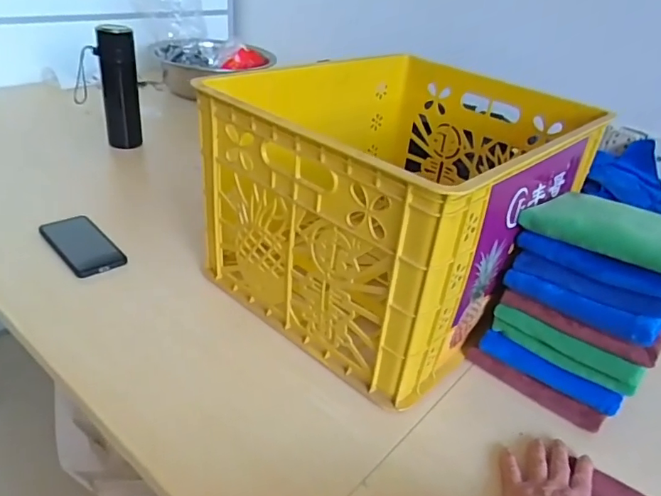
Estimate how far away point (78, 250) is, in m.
0.791
